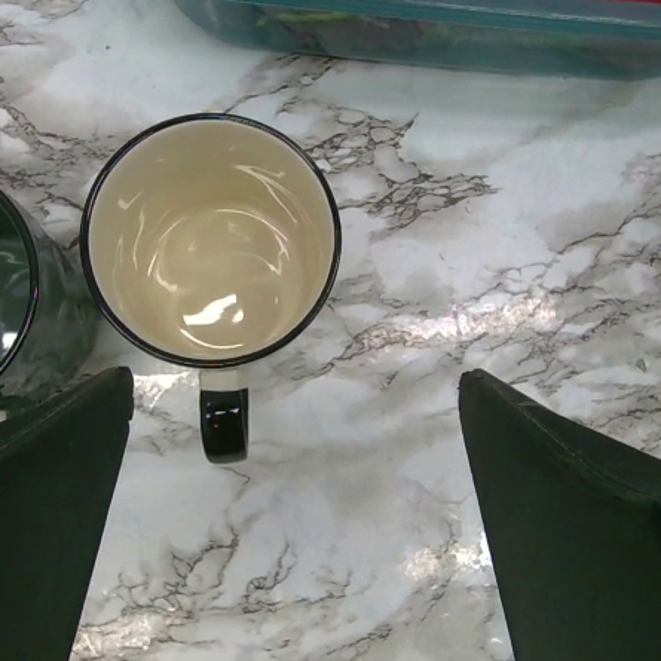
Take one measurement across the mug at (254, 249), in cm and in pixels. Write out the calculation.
Real span ≈ 8.4 cm
Opposite edges: (130, 340), (332, 194)
Apparent span = √((332 − 130)² + (340 − 194)²) = 249 px
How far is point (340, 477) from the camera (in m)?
0.276
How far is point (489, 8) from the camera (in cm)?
22.3
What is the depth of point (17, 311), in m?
0.265
